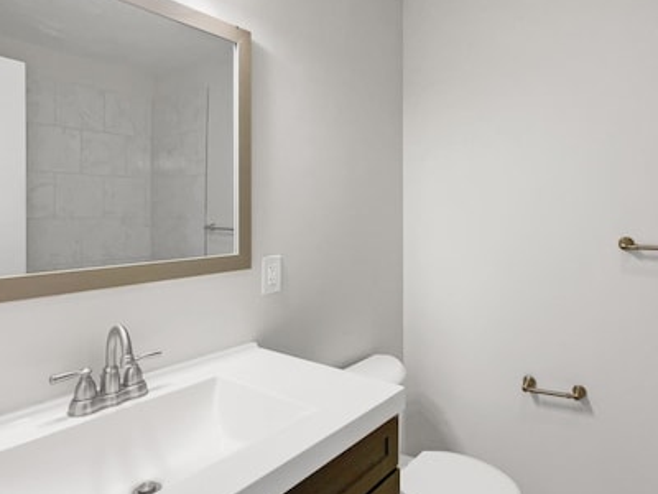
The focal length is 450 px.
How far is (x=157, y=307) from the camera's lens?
1192 millimetres

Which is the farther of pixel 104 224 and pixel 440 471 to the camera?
pixel 440 471

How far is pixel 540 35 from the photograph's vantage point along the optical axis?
163 centimetres

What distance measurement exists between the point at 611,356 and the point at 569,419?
0.30m

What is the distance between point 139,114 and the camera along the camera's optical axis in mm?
1140

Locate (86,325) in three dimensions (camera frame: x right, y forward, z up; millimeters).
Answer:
(-532, 1071, -168)

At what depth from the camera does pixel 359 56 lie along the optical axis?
5.81 feet

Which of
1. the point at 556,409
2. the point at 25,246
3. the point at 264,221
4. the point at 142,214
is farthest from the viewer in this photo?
the point at 556,409

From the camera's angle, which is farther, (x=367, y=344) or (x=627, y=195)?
(x=367, y=344)

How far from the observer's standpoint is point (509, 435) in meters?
1.85

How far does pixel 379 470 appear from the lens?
1007 mm

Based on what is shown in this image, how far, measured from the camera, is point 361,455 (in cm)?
95

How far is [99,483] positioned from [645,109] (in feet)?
6.08

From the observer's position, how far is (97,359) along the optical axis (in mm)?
1092

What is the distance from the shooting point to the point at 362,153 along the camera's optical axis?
182 cm

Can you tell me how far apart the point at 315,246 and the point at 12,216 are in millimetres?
893

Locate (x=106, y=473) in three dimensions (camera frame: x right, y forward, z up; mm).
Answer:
(-428, 959, -436)

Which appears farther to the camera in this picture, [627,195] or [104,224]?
[627,195]

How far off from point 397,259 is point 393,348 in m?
0.40

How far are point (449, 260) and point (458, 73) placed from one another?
2.70 feet

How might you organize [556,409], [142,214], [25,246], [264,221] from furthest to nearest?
1. [556,409]
2. [264,221]
3. [142,214]
4. [25,246]

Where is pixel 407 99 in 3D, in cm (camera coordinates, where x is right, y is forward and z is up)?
(37, 204, 69)

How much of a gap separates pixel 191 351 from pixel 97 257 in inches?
13.9
